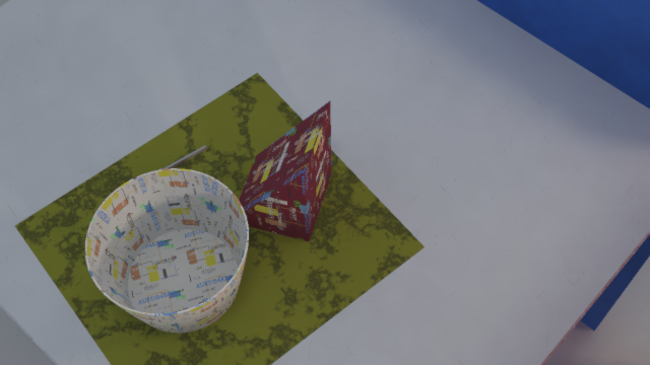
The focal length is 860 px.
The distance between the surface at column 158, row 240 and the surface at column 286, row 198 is 18.8 cm.
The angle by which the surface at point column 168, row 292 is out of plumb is 90°.
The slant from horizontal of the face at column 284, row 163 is 58°.
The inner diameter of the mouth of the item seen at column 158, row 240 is 17.2 cm.
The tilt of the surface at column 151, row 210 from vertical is 11°.
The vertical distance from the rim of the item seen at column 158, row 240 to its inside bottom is 10.7 cm.
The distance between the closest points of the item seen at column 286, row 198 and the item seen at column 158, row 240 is 2.5 cm.
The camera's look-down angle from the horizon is 60°.
